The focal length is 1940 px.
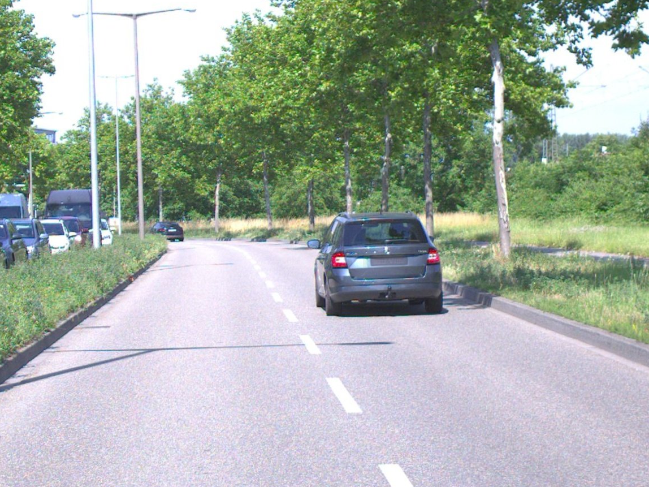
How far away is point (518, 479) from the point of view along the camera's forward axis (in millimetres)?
10719

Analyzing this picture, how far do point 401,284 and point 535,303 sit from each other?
1832mm

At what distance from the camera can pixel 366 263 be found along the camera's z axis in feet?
86.1

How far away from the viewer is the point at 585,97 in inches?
2227

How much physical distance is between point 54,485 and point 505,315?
14.9 metres

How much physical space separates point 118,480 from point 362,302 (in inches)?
636

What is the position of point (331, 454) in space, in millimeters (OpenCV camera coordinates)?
(40, 1271, 11755)

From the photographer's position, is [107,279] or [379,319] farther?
[107,279]

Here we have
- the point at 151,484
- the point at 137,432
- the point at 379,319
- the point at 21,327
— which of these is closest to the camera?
the point at 151,484

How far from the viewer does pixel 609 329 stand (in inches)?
830

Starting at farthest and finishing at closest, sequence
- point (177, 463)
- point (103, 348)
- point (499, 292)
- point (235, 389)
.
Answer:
point (499, 292), point (103, 348), point (235, 389), point (177, 463)

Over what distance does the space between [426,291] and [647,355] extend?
775cm

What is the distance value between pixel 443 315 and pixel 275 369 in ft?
26.6

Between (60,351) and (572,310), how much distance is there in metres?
6.63

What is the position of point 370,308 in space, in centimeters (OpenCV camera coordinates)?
(65, 91, 2742)

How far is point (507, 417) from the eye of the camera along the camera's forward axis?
13737 millimetres

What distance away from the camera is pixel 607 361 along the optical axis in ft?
60.1

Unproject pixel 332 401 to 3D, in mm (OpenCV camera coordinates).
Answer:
(62, 1209, 14975)

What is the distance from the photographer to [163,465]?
447 inches

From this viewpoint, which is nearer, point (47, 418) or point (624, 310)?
point (47, 418)

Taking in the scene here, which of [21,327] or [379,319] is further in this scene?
[379,319]

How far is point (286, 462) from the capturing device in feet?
37.3

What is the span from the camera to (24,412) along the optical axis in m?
14.7
